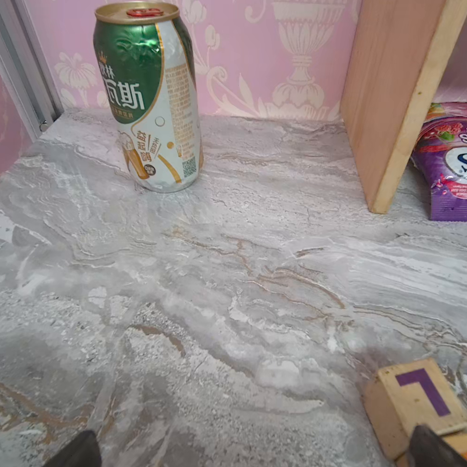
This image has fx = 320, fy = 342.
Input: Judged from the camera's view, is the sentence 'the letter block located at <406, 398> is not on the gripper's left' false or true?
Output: True
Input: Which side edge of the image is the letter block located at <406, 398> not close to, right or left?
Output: Left
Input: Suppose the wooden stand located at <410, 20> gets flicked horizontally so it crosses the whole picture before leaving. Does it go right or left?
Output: Left
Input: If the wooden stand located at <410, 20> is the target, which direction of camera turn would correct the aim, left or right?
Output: Right
